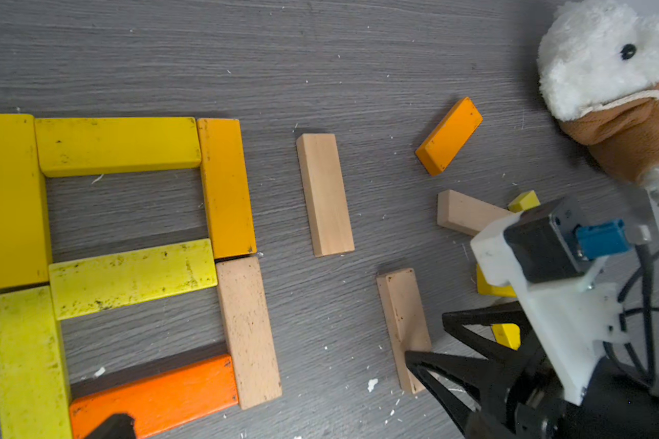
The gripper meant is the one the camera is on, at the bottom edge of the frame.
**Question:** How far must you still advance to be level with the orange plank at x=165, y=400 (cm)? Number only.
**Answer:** 7.8

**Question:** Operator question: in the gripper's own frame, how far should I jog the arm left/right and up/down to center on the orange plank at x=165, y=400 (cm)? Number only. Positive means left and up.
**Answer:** [7.4, -8.1]

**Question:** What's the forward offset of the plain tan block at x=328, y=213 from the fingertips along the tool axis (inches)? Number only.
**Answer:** 7.2

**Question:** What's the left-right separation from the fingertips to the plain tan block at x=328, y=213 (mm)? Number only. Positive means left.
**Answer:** -29

